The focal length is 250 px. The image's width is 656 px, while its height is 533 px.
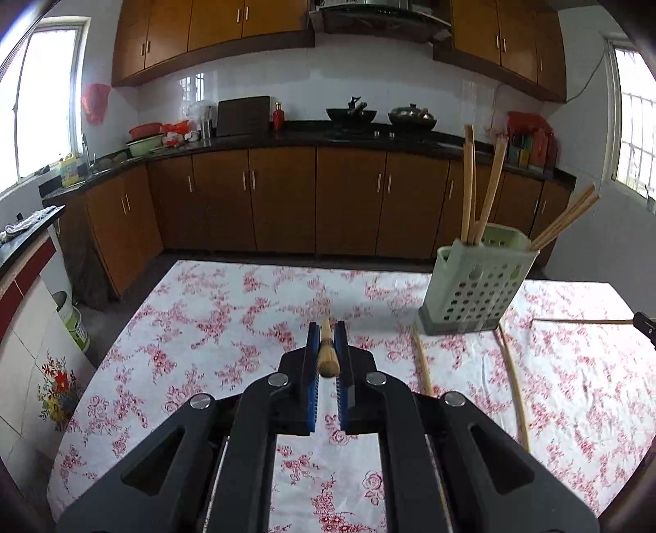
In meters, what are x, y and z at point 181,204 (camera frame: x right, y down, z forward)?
(-0.976, -0.411, 1.452)

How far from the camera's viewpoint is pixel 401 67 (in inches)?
54.89

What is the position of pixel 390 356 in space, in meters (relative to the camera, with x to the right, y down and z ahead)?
(0.079, 0.111, 0.294)

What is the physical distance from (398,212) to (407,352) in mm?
1269

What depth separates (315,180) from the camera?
1362mm

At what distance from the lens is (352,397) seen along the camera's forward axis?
7.1 cm

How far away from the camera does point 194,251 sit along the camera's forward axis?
1.697m

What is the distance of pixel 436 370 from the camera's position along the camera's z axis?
0.272 metres

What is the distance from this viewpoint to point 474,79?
1351 mm

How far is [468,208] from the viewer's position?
0.656 ft

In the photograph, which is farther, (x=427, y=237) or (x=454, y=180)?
(x=427, y=237)

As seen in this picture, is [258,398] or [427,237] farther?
[427,237]

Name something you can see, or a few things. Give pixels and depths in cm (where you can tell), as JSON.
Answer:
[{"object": "floral tablecloth", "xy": [213, 312], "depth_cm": 34.2}, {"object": "wooden chopstick", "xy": [327, 353]}]

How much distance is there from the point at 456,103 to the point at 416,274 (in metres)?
1.886

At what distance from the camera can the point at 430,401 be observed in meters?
0.069

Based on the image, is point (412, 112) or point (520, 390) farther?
point (412, 112)

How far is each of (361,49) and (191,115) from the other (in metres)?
1.408

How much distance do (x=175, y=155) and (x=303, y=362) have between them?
1.677m
